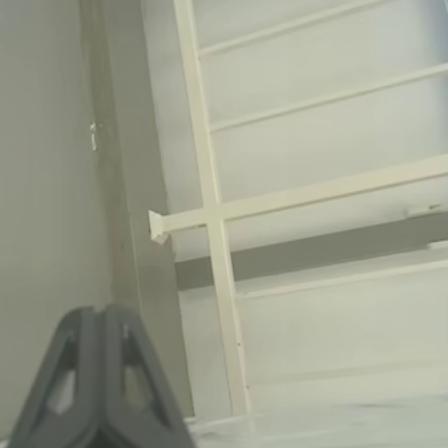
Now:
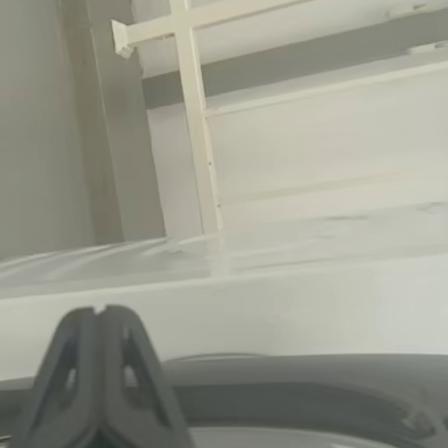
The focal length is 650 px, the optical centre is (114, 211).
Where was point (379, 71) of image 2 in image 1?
[403, 265]
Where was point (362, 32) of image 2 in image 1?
[384, 229]
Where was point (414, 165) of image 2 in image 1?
[444, 359]
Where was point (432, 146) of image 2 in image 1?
out of view
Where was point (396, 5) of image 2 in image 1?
[415, 206]
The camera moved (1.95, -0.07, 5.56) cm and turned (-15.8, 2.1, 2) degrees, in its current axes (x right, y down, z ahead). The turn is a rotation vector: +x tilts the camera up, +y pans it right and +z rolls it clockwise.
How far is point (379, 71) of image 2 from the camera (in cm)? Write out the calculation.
Match in image 1: (403, 265)
Lens distortion: small
With the camera's turn undone = (403, 265) rotated by (15.8, -2.1, -2) degrees = (378, 75)
Disparity in y = 75 − 71 = 4 px, too small to triangulate
Estimated depth ≈ 115.0 cm
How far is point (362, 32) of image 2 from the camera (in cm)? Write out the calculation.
Match in image 1: (384, 229)
Lens distortion: small
With the camera's turn undone = (384, 229) rotated by (15.8, -2.1, -2) degrees = (362, 38)
Disparity in y = 38 − 32 = 6 px, too small to triangulate
Estimated depth ≈ 114.8 cm
